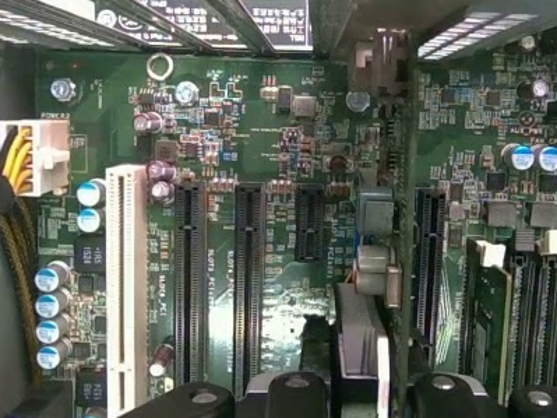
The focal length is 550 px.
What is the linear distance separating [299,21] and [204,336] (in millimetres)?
114

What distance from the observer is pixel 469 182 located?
18.7cm

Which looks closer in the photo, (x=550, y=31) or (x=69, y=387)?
(x=550, y=31)

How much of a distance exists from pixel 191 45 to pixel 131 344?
0.10 metres

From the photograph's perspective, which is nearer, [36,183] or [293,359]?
[36,183]

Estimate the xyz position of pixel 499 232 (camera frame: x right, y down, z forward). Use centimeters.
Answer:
(7.7, 0.8, 18.7)

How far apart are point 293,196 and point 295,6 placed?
6.5cm

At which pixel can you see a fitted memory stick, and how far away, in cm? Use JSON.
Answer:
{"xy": [489, 318], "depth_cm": 17.5}

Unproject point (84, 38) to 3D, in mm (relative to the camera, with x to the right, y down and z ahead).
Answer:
(-56, -50, 163)

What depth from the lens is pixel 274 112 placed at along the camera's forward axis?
0.617ft

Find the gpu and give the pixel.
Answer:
(362, 365)

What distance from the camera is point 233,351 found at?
202mm

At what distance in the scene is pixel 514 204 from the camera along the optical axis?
7.23 inches

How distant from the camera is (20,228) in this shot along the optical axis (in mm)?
193

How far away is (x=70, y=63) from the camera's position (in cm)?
19.0

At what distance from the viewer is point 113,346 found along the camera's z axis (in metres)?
0.19

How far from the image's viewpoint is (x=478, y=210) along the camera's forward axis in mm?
188

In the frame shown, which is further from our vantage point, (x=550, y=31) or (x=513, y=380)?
(x=513, y=380)

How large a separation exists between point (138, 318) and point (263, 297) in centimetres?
4.2
